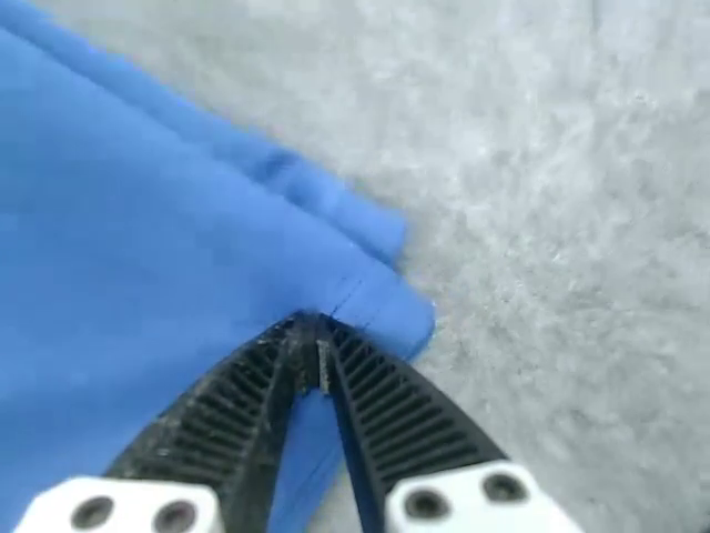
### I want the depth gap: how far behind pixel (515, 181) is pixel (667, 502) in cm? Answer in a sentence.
The distance from the camera to pixel (667, 502) minus the distance to pixel (515, 181) comes out to 2.1 cm.

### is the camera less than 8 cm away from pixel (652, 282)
No.

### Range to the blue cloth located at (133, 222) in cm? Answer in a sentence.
In this image, the depth of the blue cloth located at (133, 222) is roughly 12.5 cm.

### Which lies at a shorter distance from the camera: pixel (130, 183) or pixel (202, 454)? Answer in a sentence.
Between pixel (130, 183) and pixel (202, 454), the one closer to the camera is pixel (202, 454).

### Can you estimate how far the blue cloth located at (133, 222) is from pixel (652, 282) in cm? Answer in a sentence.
Taking depth into account, pixel (652, 282) and the blue cloth located at (133, 222) are 14.2 cm apart.

